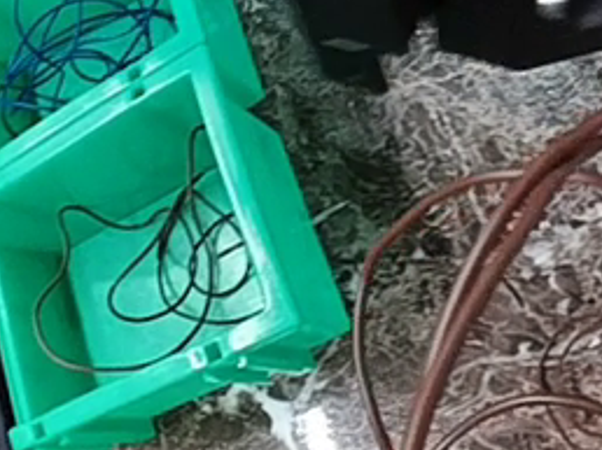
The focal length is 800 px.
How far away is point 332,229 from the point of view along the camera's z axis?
1.169ft

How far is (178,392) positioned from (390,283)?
10.6 centimetres

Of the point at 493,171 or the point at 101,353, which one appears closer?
the point at 493,171

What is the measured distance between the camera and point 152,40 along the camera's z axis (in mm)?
418

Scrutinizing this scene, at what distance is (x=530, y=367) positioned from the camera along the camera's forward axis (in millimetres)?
306

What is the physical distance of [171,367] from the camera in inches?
11.22

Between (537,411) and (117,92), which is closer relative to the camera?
(537,411)

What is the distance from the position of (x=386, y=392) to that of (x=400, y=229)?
0.227 feet

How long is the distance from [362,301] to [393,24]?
223 millimetres

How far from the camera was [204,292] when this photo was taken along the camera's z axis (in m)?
0.366

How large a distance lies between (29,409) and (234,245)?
0.124 metres

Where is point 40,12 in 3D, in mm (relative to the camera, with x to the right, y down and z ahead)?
(-145, -112, 414)

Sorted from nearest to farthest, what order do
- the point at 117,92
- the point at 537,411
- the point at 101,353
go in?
the point at 537,411, the point at 117,92, the point at 101,353

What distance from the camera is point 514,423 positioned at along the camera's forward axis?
0.996 feet

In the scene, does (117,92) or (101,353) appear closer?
(117,92)

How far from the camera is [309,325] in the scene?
28.7 cm

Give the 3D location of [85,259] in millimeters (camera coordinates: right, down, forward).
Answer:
(-112, 20, 409)

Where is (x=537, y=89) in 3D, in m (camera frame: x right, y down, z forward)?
(0.101, -0.057, 0.328)

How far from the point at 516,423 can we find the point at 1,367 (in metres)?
0.283

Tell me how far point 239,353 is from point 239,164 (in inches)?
2.68

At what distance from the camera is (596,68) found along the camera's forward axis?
1.044 feet

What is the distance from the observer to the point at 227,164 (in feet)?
0.955

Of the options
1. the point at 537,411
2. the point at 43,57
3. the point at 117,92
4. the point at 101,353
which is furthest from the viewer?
the point at 43,57
